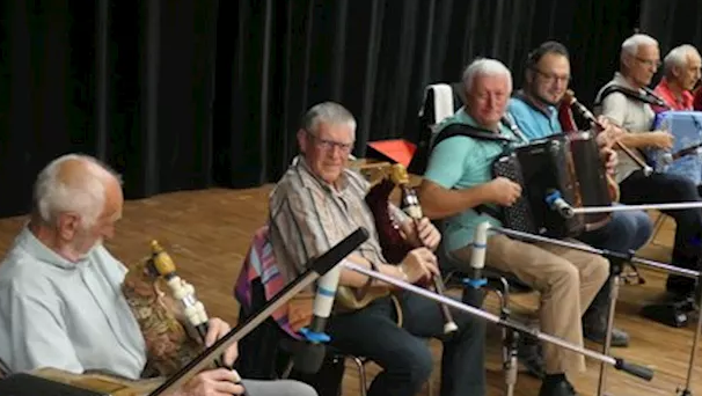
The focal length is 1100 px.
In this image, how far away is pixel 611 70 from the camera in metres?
11.4

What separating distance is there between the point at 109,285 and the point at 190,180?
487 cm

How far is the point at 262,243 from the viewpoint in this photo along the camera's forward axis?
134 inches

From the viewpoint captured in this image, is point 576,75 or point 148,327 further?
point 576,75

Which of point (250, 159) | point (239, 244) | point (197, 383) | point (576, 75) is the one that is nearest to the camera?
point (197, 383)

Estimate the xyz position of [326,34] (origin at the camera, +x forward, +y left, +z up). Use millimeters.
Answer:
(8222, 184, 1206)

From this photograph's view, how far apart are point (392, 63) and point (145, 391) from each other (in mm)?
7014

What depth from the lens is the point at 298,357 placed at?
295cm

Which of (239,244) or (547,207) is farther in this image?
(239,244)

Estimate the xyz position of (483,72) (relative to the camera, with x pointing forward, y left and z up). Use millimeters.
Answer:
(4139, -495, 467)

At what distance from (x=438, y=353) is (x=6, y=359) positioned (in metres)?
2.48

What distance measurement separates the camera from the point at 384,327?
3.44m

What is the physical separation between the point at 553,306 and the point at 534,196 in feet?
1.38

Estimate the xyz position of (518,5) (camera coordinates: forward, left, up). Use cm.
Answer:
(1026, -154, 177)

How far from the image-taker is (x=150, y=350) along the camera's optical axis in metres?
2.71

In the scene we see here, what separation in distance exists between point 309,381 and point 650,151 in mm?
2468

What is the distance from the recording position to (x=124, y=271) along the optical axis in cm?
277

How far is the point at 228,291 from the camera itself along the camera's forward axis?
17.2 feet

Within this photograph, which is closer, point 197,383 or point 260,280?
point 197,383

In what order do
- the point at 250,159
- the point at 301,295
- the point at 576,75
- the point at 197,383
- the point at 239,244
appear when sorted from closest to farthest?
the point at 197,383 → the point at 301,295 → the point at 239,244 → the point at 250,159 → the point at 576,75

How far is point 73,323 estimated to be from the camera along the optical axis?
2535 mm

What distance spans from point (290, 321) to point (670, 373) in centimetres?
212

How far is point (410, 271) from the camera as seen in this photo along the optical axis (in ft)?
11.7
